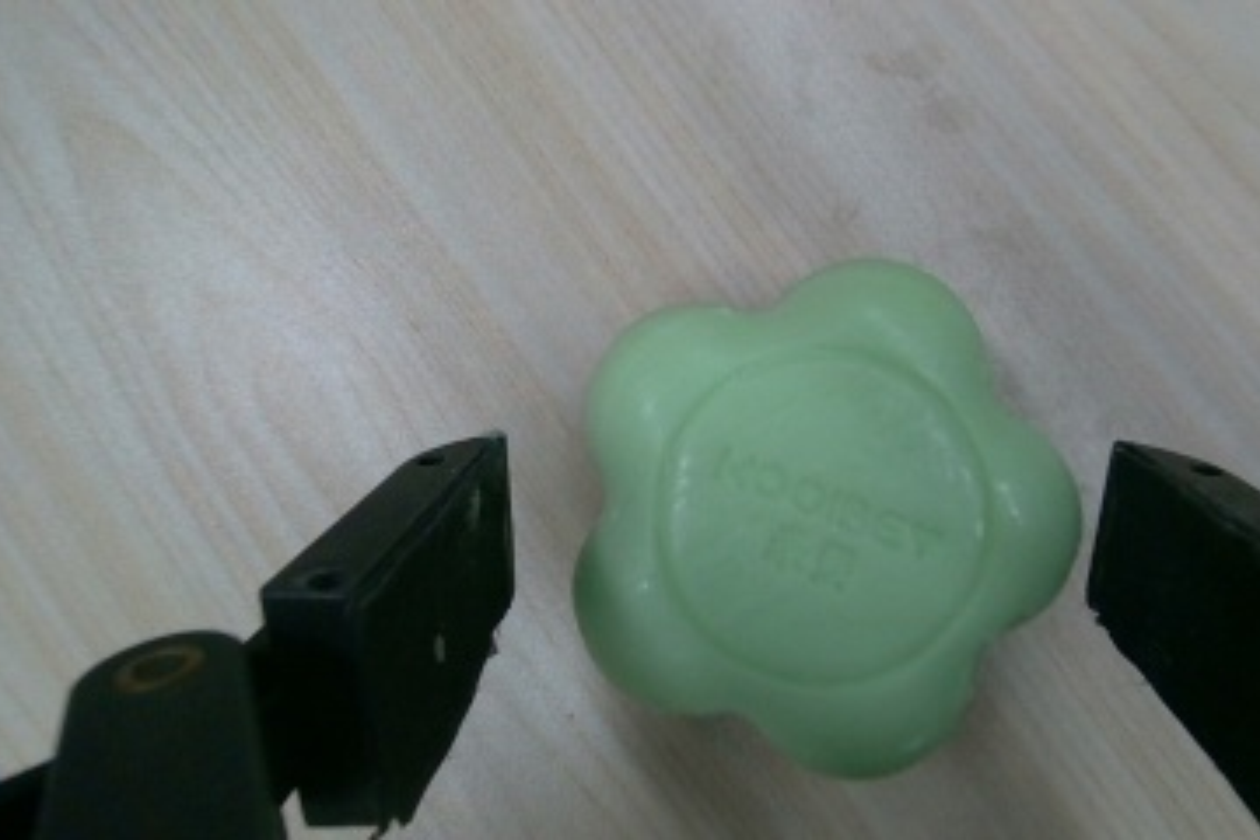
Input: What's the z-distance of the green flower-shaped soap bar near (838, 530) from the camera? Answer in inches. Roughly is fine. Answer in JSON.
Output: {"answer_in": 3}
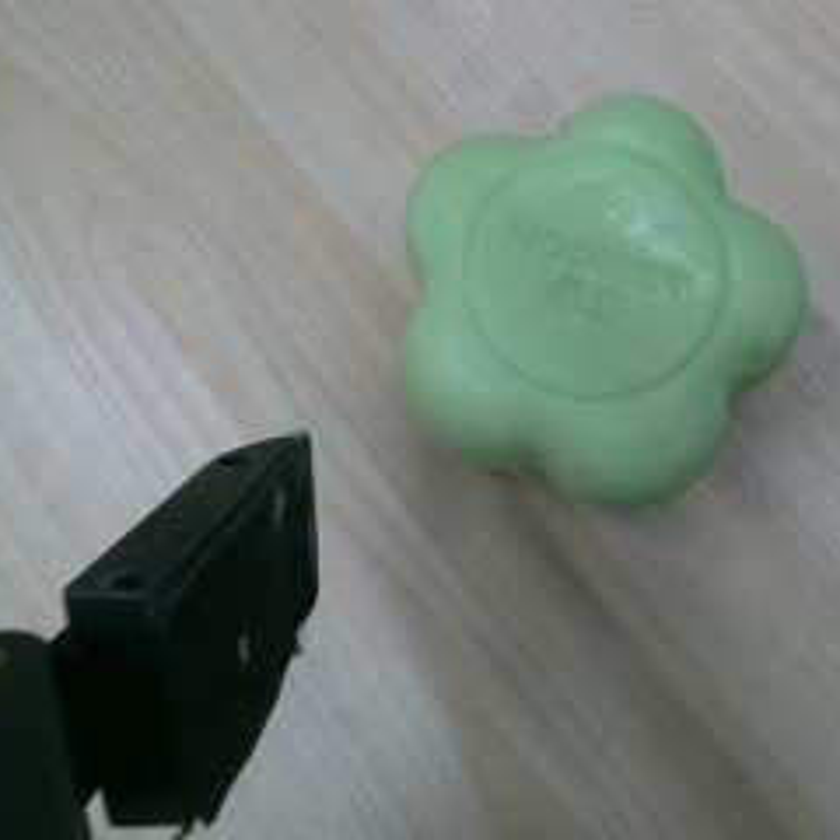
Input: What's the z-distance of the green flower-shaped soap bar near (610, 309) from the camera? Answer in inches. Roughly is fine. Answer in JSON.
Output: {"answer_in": 4}
